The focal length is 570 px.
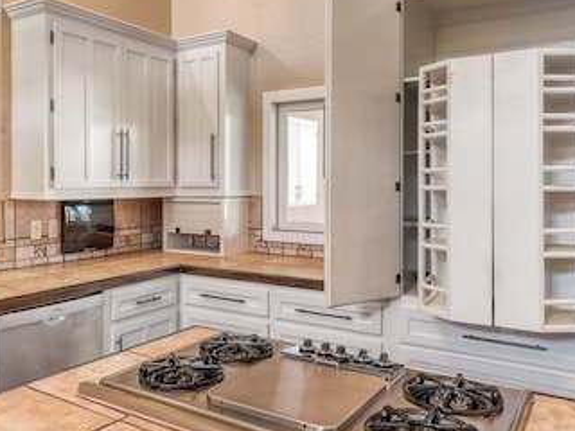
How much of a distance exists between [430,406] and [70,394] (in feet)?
2.59

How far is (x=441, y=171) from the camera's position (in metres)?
2.54

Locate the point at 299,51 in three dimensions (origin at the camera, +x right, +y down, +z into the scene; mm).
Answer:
(67, -1081, 3688)

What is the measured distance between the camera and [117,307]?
2.88m

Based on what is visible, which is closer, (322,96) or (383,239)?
(383,239)

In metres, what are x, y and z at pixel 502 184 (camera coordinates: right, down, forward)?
(0.86, -0.13, 2.38)

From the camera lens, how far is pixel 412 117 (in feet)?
9.55

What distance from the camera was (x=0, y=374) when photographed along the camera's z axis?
2319mm

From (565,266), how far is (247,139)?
207 cm

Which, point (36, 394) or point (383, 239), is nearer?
point (36, 394)

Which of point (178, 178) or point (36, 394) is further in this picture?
point (178, 178)

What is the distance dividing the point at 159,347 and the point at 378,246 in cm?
132

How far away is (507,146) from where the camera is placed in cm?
236

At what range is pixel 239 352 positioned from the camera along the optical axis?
60.4 inches

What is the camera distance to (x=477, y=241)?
2.45 meters

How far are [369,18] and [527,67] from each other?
70cm

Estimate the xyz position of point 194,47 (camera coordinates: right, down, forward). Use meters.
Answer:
(-0.62, -1.11, 3.66)

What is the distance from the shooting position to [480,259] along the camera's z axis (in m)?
2.44

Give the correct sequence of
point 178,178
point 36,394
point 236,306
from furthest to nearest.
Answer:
point 178,178
point 236,306
point 36,394

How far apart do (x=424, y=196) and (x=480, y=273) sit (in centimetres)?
45

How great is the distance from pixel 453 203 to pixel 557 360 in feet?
2.44

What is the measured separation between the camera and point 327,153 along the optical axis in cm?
247

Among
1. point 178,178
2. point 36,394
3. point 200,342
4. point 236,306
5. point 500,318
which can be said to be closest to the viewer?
point 36,394
